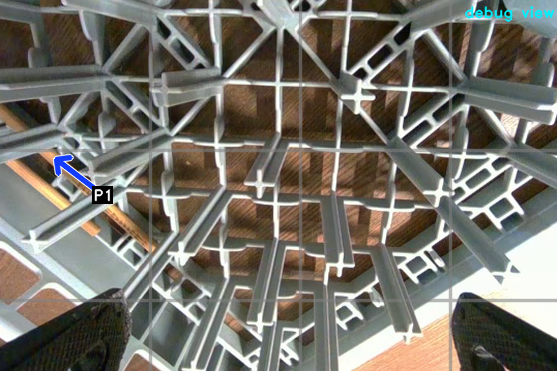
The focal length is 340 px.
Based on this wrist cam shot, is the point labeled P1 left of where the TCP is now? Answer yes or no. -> yes
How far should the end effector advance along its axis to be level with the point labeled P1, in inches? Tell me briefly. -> 5.4 inches along the approach axis.
